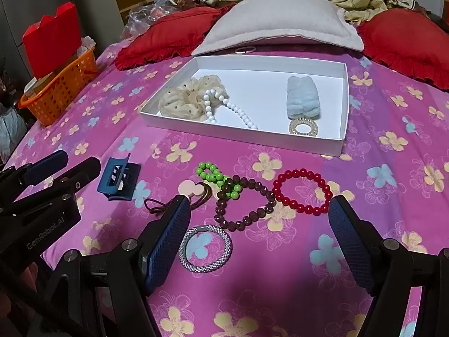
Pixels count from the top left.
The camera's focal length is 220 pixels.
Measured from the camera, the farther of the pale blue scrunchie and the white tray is the white tray.
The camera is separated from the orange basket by 0.492 m.
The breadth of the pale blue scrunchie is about 0.047 m.
